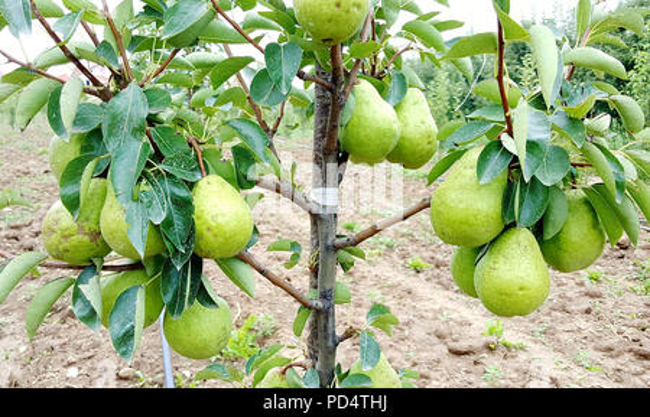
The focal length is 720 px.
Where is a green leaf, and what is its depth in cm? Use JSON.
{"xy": [545, 59], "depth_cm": 61.5}
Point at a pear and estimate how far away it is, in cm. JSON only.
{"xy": [468, 205], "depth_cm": 71.8}
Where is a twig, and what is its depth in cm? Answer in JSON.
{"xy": [503, 82], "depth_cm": 68.2}
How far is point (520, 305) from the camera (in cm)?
73.2
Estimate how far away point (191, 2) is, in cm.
66.5
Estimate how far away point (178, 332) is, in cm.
77.1
